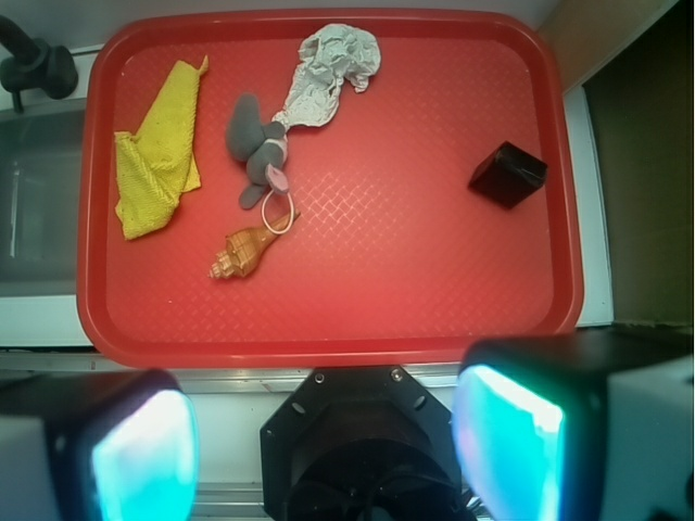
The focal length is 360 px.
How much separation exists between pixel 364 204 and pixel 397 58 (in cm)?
14.2

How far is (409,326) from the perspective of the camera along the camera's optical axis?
301 mm

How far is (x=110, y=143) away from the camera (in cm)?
31.3

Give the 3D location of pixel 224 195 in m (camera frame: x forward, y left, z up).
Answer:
(0.310, 0.092, 0.061)

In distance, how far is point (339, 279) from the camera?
30.4 centimetres

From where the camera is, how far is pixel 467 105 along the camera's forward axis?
1.037ft

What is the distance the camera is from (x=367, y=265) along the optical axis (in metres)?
0.31

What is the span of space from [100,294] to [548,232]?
394mm

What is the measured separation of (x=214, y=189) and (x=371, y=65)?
6.96 inches

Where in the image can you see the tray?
(326,326)

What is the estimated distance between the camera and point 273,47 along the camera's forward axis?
1.056 ft

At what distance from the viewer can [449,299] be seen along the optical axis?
0.30 m

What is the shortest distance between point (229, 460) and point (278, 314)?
0.445ft

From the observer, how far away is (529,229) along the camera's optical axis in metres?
0.31

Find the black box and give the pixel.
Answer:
(506, 174)

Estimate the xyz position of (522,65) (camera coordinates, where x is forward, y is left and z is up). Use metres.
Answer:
(0.321, -0.182, 0.189)
